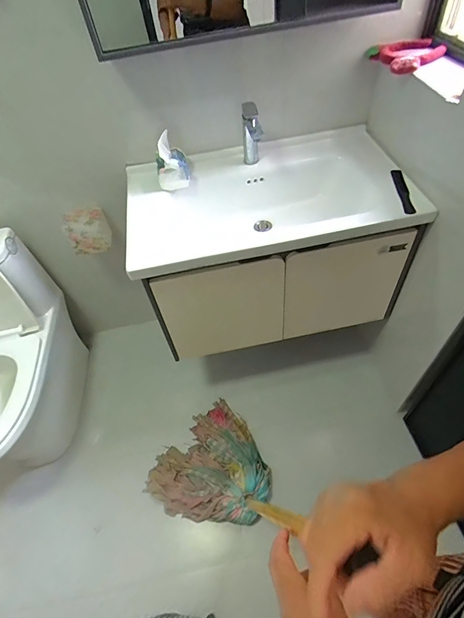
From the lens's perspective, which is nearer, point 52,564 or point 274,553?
point 274,553

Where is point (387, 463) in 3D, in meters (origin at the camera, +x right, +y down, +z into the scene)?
(0.579, 0.574, 1.316)

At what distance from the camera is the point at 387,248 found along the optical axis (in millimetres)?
1004

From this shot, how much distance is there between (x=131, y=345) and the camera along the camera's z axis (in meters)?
1.567

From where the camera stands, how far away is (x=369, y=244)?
0.978 m

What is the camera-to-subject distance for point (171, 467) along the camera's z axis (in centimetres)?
130.6

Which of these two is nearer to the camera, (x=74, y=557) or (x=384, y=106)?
(x=384, y=106)

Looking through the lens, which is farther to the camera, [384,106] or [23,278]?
[23,278]

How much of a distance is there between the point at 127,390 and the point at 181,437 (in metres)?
0.308

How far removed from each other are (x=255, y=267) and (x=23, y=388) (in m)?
0.912

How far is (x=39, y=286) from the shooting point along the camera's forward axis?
52.64 inches

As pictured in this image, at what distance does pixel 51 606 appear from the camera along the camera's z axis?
1.142 metres

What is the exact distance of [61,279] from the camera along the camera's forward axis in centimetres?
154.5

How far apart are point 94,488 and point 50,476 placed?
0.677 feet

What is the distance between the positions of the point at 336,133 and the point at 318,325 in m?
0.660

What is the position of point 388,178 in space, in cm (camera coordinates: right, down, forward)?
(44.9, -37.3, 101.2)

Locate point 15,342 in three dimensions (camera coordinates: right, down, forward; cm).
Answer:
(-78.1, 12.2, 127.5)

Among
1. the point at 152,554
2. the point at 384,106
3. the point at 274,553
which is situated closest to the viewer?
the point at 274,553

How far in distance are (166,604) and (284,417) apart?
70.4 centimetres

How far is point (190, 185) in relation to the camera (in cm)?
110.5

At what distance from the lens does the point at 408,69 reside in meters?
0.888

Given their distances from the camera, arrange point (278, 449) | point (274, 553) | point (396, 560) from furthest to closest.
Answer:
point (278, 449) > point (274, 553) > point (396, 560)

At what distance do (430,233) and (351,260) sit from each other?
212 millimetres
